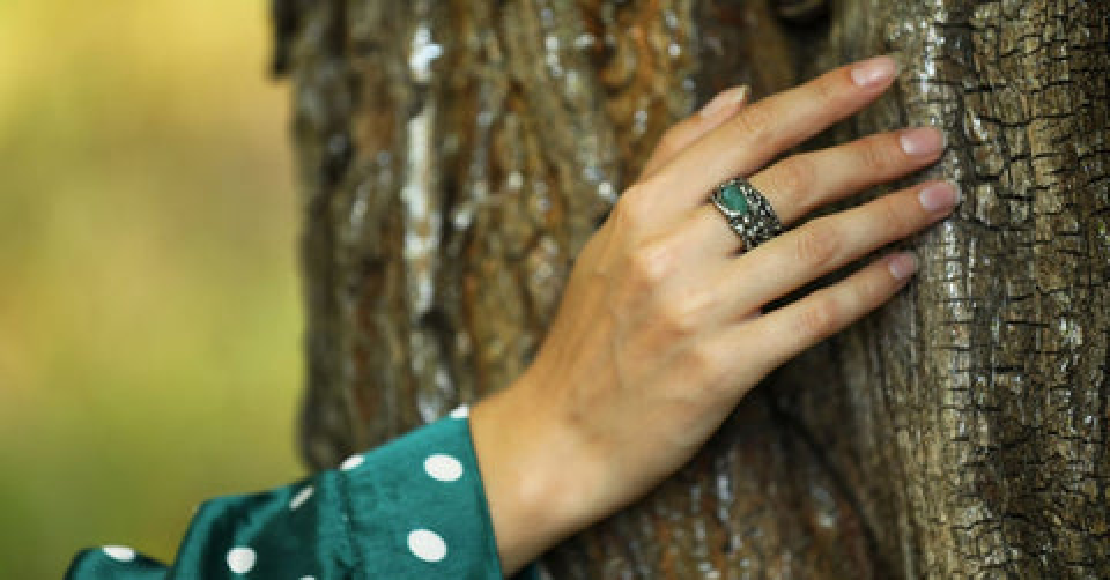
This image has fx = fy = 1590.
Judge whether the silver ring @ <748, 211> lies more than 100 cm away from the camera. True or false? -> false
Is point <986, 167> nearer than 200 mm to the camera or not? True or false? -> false
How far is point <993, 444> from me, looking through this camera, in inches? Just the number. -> 17
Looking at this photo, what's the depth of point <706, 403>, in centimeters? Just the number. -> 45
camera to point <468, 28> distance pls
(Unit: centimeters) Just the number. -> 56
